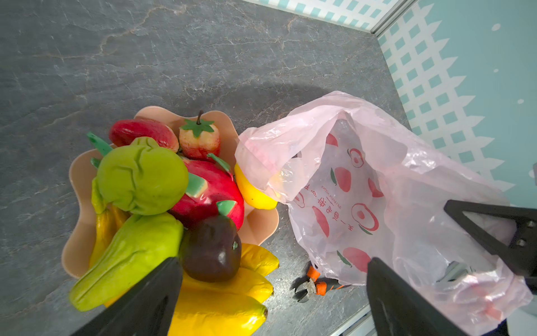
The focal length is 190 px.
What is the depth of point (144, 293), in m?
0.071
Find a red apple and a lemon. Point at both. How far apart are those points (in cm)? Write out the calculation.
Red apple: pixel (198, 133), depth ≈ 25.7 cm
Lemon: pixel (256, 198), depth ≈ 25.3 cm
Difference across the image ≈ 11.5 cm
Depth difference = 25.7 - 25.3 = 0.4 cm
Total distance = √(difference across the image² + depth difference²) = √(11.5² + 0.4²) = 11.5 cm
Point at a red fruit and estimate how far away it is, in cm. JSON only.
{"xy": [127, 130], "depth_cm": 21.1}
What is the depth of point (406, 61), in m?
0.675
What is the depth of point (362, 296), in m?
0.392
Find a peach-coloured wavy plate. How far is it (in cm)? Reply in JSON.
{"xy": [261, 221], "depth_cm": 29.1}
